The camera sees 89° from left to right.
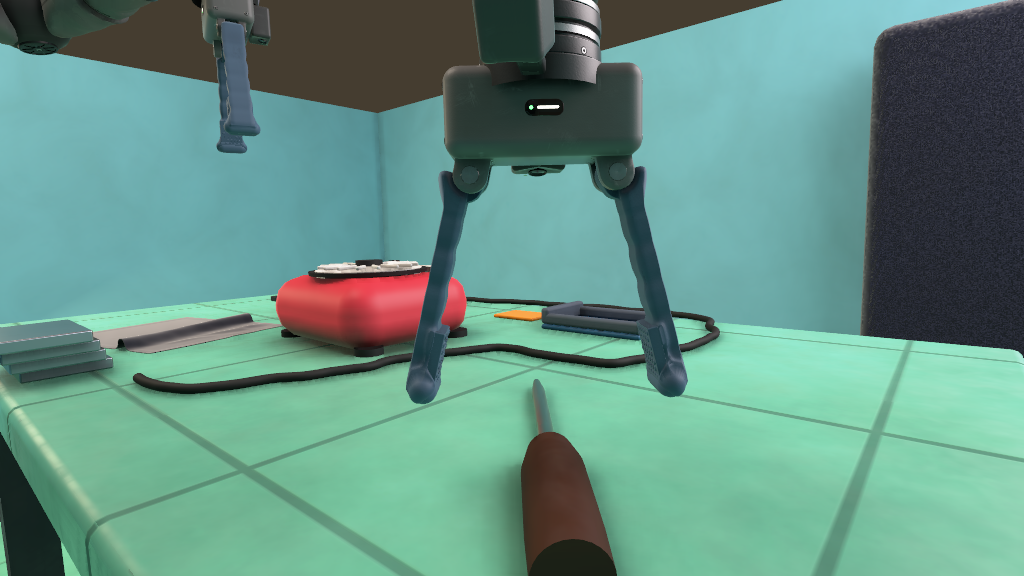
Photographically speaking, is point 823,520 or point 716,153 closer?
point 823,520

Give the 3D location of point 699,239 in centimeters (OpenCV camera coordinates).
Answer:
(74.7, -19.3, 207.0)

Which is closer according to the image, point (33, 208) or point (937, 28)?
point (937, 28)

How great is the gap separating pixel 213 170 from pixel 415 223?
109.3 centimetres

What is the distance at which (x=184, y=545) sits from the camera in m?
0.249

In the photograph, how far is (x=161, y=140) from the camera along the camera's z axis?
2.433 meters

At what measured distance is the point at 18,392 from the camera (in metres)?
0.512

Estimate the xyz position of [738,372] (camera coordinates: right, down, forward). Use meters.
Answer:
(0.227, 0.084, 0.520)

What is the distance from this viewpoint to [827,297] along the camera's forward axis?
5.915 ft

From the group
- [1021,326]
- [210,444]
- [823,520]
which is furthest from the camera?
[1021,326]

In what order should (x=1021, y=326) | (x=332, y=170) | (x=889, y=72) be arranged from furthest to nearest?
(x=332, y=170)
(x=889, y=72)
(x=1021, y=326)

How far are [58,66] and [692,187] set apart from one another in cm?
264.0

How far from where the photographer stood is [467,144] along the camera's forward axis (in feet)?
0.838

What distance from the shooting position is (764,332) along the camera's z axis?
0.711 metres

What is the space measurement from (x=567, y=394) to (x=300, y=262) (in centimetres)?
282.7

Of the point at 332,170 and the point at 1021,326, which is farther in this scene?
the point at 332,170

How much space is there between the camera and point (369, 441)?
0.369 meters

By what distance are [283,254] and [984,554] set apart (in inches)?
121.04

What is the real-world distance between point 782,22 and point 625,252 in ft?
3.302

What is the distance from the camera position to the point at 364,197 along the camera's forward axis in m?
3.281

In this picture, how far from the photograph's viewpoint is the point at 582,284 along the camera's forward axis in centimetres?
244.7

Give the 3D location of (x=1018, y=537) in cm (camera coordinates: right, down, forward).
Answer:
(23.3, 11.5, 23.9)

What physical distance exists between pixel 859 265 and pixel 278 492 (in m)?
1.941
